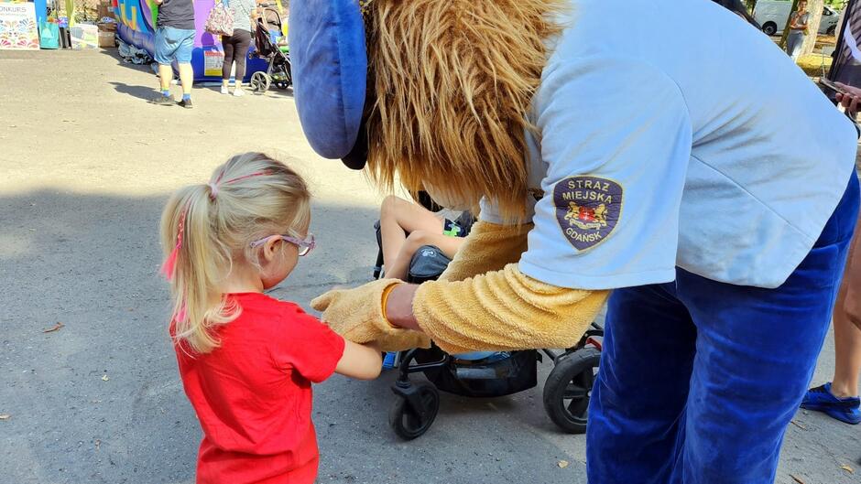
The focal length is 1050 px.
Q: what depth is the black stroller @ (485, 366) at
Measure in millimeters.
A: It's 2561mm away.
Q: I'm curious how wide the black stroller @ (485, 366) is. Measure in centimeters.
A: Maybe 55.9cm.
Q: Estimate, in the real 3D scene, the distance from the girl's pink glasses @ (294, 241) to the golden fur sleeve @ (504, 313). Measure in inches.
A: It's about 16.6in.
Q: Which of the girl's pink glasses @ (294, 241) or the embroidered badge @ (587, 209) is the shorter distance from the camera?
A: The embroidered badge is closer to the camera.
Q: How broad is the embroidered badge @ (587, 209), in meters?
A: About 0.089m across.
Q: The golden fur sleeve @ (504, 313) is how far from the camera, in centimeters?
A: Maybe 146.4cm.
